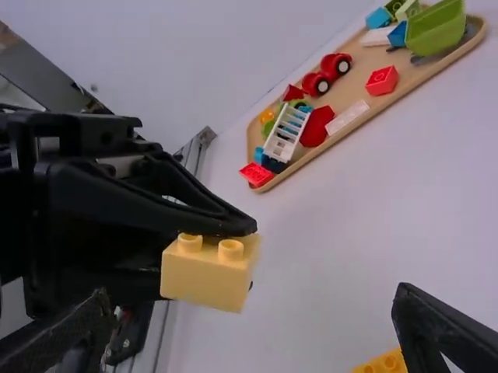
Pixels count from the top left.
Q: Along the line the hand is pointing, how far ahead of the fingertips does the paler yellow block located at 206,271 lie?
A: ~0.7 inches
